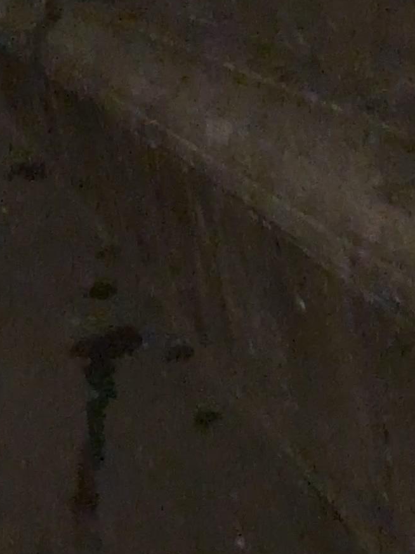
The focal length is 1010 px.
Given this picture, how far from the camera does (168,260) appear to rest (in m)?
2.52

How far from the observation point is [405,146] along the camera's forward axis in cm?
142

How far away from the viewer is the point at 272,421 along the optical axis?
205cm

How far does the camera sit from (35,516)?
2.03 metres

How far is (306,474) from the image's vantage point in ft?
6.42

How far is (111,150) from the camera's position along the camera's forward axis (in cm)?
279

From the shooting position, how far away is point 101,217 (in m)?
3.04

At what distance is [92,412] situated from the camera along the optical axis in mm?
2369

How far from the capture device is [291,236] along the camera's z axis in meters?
1.66

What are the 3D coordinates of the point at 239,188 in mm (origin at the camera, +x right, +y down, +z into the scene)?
(59, -160, 1873)

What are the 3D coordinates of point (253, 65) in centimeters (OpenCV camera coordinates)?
(9, -41, 199)

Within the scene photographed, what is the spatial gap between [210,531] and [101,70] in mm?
1373

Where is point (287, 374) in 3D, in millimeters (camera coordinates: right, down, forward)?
(149, 182, 1875)
